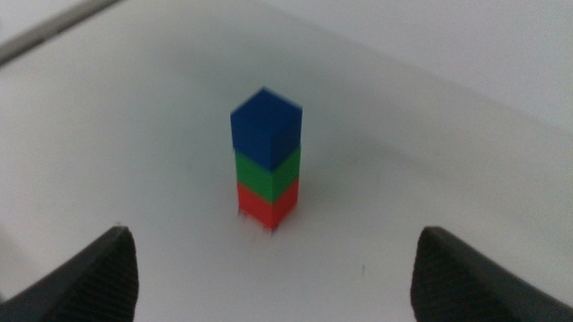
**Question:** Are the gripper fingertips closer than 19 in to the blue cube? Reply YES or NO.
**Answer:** YES

